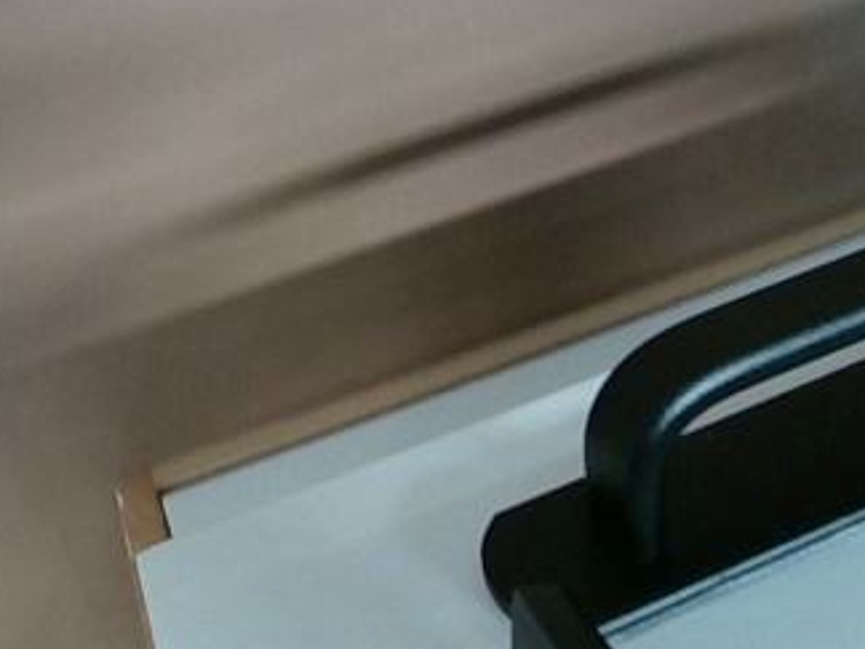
Left or right of the claw is the handle?
right
how far do I still have to push forward to be even with the handle
1.2 inches
The handle: how far above or below the gripper axis, as the wrist camera sees it?
up by 1.6 inches
